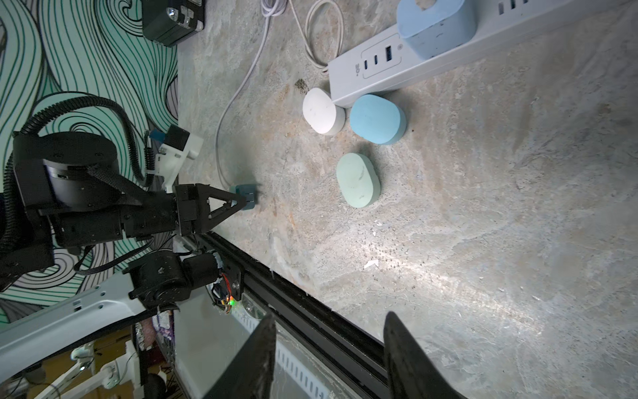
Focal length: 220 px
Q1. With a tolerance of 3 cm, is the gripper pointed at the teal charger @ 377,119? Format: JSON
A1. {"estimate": false}

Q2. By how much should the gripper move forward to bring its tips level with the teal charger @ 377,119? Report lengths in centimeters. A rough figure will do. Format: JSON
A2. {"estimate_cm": 17}

